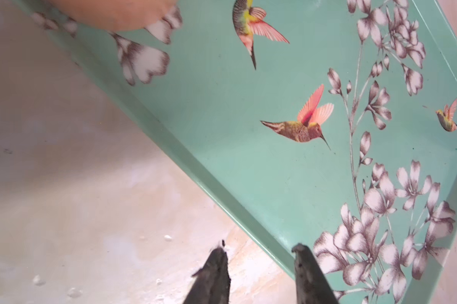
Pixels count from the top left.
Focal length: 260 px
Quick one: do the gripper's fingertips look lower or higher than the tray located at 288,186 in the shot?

lower

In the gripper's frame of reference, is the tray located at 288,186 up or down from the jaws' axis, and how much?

down: 4.9 centimeters

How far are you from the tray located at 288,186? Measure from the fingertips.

11.4 centimeters

